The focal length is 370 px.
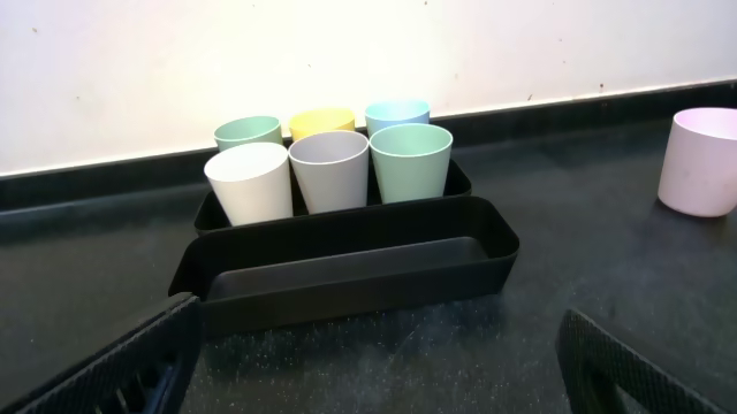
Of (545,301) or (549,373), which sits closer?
(549,373)

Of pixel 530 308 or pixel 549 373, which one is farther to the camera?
pixel 530 308

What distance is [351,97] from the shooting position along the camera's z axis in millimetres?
469

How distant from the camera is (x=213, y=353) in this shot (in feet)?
0.896

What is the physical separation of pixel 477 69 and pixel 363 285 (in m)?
0.341

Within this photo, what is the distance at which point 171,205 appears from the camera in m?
0.458

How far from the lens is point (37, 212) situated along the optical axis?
46.9cm

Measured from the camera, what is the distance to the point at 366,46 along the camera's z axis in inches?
17.42

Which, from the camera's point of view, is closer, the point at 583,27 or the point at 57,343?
the point at 57,343

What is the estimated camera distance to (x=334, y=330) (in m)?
0.281

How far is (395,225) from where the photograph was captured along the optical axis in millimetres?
341

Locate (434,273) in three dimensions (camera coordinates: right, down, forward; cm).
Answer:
(5.3, 4.7, 26.8)

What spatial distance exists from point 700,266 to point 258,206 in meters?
0.372

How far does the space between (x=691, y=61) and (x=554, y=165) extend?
247 millimetres

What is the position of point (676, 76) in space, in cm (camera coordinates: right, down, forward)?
(42.8, -17.8, 50.0)

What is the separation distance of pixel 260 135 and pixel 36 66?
259 mm

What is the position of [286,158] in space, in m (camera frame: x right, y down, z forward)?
(-0.068, -0.046, 0.344)

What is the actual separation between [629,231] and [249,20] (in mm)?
446

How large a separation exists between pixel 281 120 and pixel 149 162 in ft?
0.565

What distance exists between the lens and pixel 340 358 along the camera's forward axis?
26.0cm

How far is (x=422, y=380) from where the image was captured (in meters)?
0.240

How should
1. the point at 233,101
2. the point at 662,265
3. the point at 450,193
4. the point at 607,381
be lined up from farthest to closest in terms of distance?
the point at 233,101 > the point at 450,193 > the point at 662,265 > the point at 607,381

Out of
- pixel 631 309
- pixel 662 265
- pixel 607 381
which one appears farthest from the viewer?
pixel 662 265
